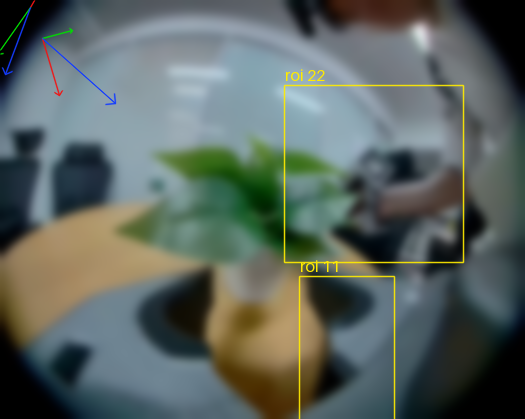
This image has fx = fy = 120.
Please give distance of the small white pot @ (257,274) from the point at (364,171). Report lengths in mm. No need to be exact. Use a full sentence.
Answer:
The segment joining the small white pot @ (257,274) and the point at (364,171) has a length of 227 millimeters.
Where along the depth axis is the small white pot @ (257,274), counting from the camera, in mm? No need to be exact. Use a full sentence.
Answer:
The distance from the camera to the small white pot @ (257,274) is 121 millimeters.
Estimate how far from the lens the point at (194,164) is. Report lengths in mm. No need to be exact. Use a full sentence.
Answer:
From where the picture was taken, the point at (194,164) is about 98 millimeters away.
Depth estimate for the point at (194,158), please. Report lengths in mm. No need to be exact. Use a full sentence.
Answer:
In camera coordinates, the point at (194,158) has a depth of 97 millimeters.
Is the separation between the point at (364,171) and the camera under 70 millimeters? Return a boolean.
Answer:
False
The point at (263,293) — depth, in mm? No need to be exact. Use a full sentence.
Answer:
From the viewpoint of this photo, the point at (263,293) is 135 millimeters away.
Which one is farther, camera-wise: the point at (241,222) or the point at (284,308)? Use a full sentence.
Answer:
Of the point at (241,222) and the point at (284,308), the more remote from the camera is the point at (284,308).
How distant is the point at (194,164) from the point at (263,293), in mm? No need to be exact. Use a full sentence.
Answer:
A string stretched from the point at (263,293) to the point at (194,164) would measure 162 millimeters.
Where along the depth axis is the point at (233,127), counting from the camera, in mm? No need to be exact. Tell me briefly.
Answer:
The depth of the point at (233,127) is 832 millimeters.
